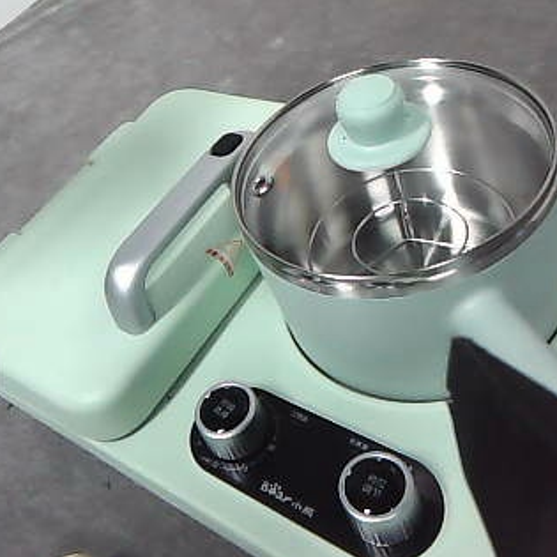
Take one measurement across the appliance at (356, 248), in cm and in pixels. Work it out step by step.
True size ≈ 26.5 cm
Edge pixels: (189, 514), (472, 66)
Size in pixels = sqrt((472 - 189)^2 + (514 - 66)^2) = 530 px
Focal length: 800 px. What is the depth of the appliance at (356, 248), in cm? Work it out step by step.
Depth = focal length * true size / size in pixels = 800 * 26.5 / 530 = 40.0 cm
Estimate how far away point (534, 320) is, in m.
0.36
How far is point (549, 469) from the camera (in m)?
0.09
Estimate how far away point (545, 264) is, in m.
0.35
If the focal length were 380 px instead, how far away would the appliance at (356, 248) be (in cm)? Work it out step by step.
Depth = focal length * true size / size in pixels = 380 * 26.5 / 530 = 19.0 cm
